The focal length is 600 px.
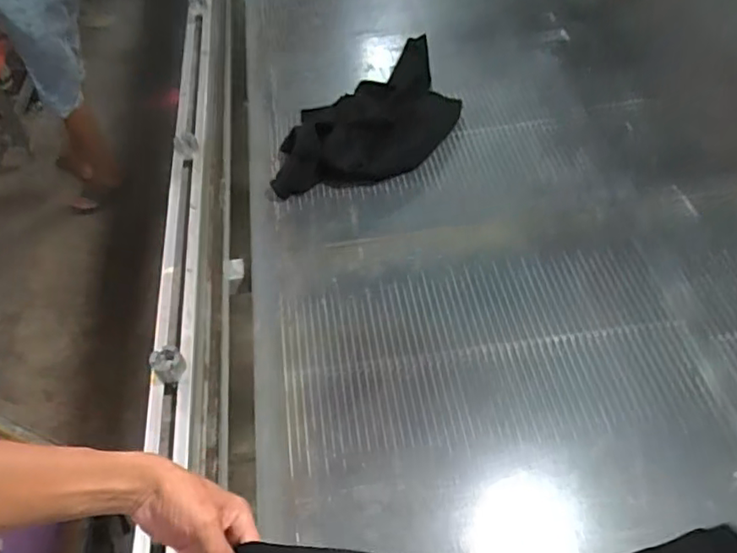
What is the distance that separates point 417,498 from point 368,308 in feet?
0.870

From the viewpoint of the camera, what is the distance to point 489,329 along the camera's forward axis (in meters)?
0.774

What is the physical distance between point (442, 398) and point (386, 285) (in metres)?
0.182

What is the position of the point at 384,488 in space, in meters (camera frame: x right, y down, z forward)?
(0.018, 0.231, 0.644)

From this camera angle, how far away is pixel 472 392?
729 mm

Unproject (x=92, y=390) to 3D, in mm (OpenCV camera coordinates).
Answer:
(-797, 328, 1666)

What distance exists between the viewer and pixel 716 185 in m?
0.915

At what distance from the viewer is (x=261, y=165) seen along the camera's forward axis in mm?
1010

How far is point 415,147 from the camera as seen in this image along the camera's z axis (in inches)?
38.53

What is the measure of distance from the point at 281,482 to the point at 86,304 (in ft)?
4.705

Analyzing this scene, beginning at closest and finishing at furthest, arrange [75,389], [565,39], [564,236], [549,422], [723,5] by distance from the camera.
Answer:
[549,422]
[564,236]
[565,39]
[723,5]
[75,389]

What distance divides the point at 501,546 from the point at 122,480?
37.4 cm

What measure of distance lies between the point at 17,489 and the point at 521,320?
22.91 inches

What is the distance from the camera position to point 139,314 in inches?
71.70

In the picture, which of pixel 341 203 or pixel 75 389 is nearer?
pixel 341 203

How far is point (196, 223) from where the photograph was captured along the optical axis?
87.5 cm

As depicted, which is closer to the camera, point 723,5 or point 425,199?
point 425,199

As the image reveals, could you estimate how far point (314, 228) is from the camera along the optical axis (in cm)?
89.4

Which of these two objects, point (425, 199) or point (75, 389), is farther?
point (75, 389)

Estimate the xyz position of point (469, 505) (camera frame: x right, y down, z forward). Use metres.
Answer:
(0.107, 0.244, 0.633)

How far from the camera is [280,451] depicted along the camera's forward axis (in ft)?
2.185

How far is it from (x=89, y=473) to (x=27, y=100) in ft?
6.654

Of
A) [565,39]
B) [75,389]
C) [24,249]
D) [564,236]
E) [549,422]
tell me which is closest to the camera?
[549,422]
